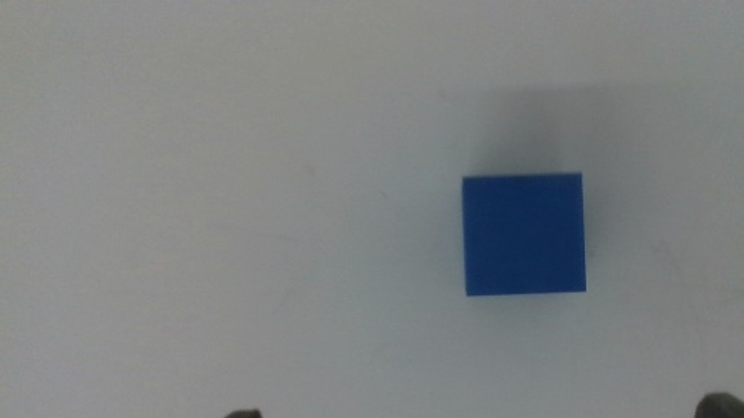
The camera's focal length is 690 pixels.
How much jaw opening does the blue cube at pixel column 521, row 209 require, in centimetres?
5 centimetres
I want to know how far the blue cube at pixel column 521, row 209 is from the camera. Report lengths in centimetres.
28 centimetres
